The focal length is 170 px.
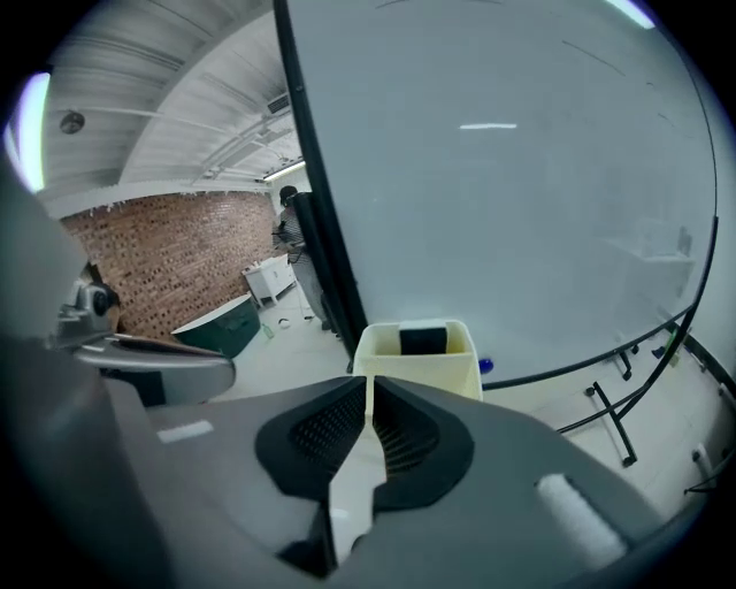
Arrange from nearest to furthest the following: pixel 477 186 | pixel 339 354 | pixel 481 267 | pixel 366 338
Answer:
pixel 477 186, pixel 481 267, pixel 366 338, pixel 339 354

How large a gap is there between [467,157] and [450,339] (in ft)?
0.568

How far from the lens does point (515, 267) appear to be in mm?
129

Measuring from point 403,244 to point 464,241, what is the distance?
5.3cm

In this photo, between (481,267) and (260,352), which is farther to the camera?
(260,352)

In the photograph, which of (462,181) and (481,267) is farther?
(481,267)

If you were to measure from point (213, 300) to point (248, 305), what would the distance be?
77.6 cm

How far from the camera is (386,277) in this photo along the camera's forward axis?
169 mm

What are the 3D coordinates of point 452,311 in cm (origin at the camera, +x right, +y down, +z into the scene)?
(8.4, 2.0, 16.6)

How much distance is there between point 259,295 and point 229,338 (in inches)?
52.42

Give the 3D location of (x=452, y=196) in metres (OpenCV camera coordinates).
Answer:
(0.066, -0.076, 0.120)

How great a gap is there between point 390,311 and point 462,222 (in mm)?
111

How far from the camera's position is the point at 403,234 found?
146 millimetres

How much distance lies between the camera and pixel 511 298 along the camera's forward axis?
0.142 meters

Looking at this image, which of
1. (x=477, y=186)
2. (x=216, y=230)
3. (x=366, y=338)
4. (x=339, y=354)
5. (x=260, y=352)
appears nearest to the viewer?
(x=477, y=186)

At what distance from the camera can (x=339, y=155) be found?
0.415 ft

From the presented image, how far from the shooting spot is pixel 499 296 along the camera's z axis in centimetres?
14.5

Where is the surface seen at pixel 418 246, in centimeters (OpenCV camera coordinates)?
(4.3, -4.0, 14.7)

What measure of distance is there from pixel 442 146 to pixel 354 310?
0.175 meters

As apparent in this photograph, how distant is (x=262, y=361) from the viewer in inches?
63.87

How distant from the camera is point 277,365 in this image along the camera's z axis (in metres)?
1.540

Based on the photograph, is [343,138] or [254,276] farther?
[254,276]

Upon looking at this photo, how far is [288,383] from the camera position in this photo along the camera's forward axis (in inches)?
52.10
